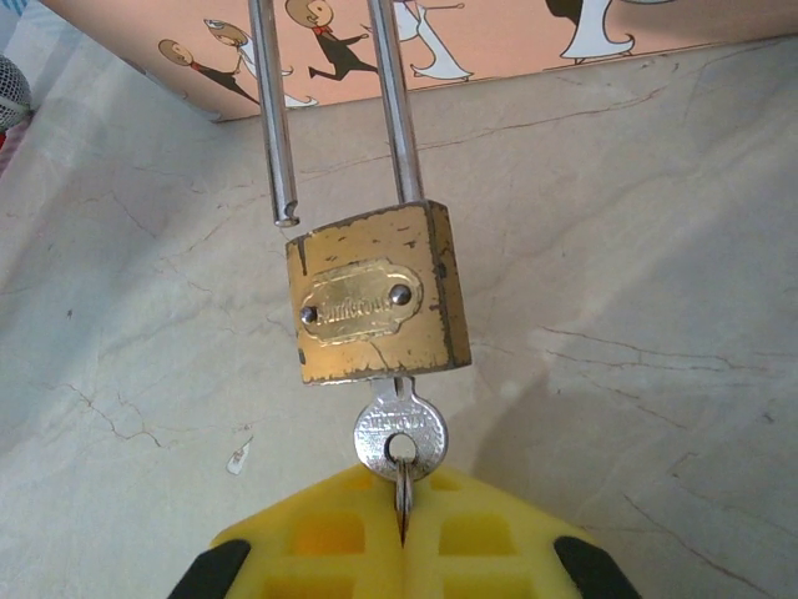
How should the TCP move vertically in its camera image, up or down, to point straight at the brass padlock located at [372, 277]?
up

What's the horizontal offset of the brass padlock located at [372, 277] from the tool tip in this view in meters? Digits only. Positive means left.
0.005

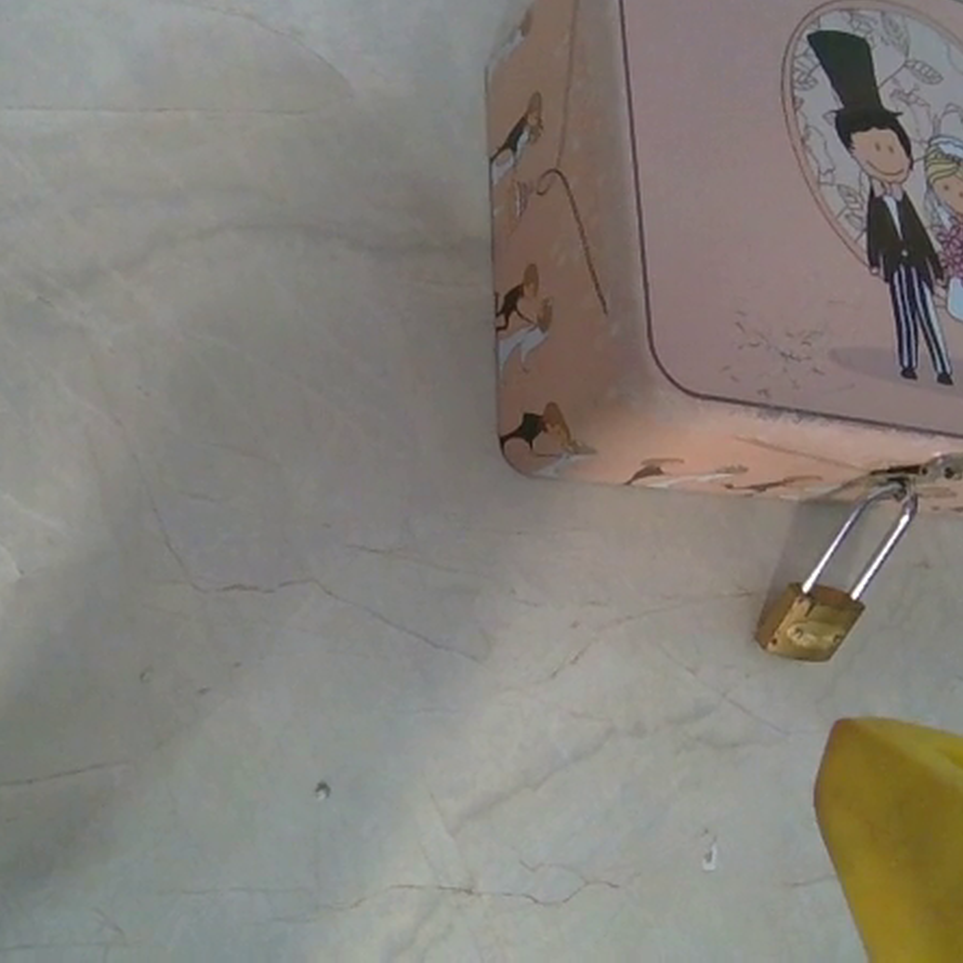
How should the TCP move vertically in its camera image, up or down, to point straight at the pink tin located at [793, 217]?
up

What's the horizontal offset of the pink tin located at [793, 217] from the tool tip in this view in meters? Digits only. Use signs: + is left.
-0.120

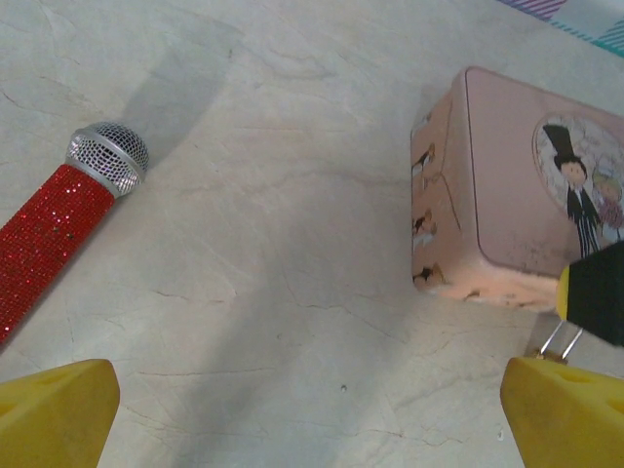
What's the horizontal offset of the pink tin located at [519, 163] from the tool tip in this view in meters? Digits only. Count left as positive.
-0.163

